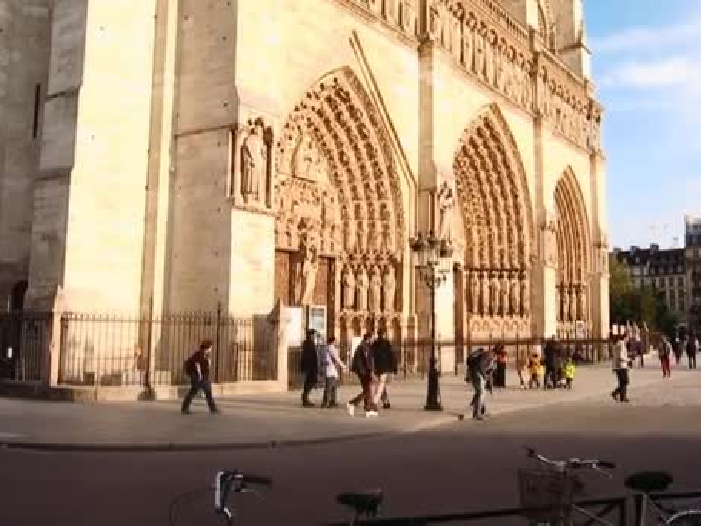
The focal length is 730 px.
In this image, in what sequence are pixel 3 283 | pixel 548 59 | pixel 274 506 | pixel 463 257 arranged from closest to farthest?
pixel 274 506 < pixel 3 283 < pixel 463 257 < pixel 548 59

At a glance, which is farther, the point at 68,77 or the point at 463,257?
the point at 463,257

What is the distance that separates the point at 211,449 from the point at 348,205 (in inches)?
641

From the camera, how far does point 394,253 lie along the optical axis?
25.6 meters

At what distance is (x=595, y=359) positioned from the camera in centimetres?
3908

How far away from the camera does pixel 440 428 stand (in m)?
12.3

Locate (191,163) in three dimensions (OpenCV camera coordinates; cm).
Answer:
(-403, -252, 1887)

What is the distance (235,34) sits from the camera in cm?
1854

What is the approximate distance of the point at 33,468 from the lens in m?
8.14

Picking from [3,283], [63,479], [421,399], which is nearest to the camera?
[63,479]

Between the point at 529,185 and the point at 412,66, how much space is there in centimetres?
1096

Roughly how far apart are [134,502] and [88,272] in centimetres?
1242

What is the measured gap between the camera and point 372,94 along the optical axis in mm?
24652

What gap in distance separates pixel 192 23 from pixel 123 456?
1377 centimetres

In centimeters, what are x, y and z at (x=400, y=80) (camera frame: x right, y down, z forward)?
(178, -646, 2591)

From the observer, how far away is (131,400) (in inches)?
594

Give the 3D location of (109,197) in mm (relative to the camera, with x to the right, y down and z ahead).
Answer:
(-5958, -1622, 18542)

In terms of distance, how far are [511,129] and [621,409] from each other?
2100cm

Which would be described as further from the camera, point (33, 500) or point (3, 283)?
point (3, 283)

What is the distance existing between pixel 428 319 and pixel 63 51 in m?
13.9

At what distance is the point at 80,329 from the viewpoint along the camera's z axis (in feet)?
55.8

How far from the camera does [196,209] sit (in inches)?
731

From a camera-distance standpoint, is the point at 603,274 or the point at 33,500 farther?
the point at 603,274
